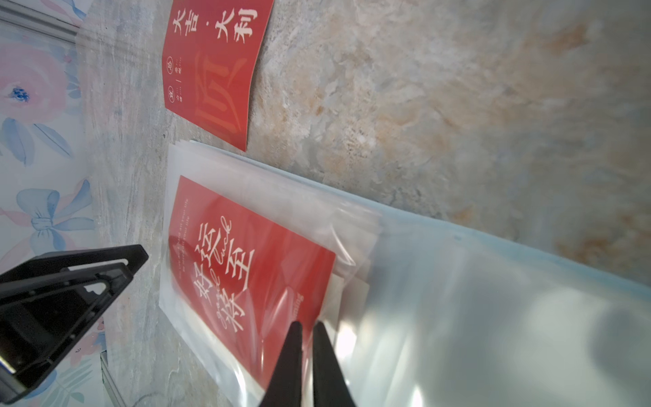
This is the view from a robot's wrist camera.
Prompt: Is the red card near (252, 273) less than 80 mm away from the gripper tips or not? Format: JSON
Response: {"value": true}

